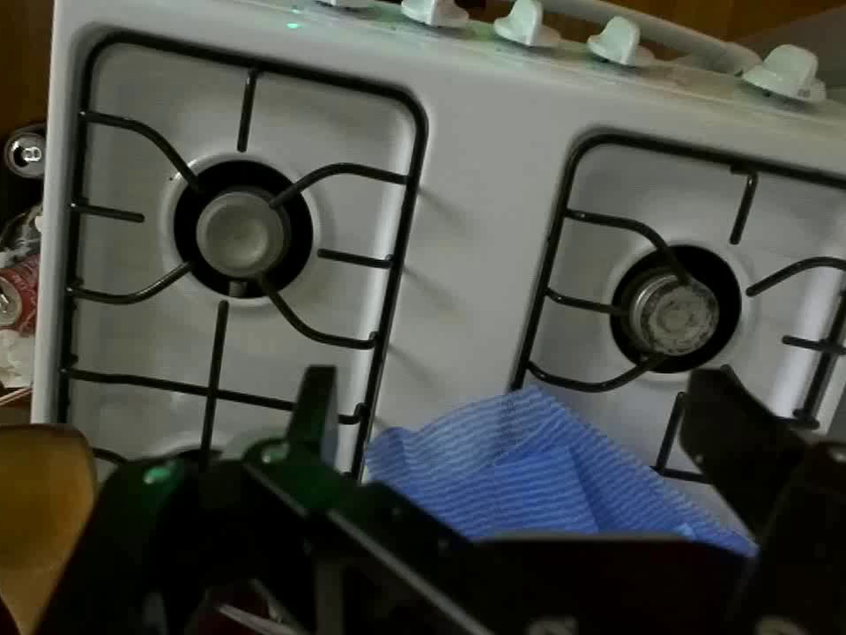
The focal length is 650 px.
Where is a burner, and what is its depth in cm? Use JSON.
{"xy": [242, 239], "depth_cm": 46.0}
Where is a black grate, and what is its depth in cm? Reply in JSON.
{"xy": [262, 67], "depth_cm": 43.2}
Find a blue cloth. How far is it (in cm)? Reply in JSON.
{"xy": [508, 468], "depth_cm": 46.7}
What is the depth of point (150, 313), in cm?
48.3
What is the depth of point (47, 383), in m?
0.47
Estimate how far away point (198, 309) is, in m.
0.48
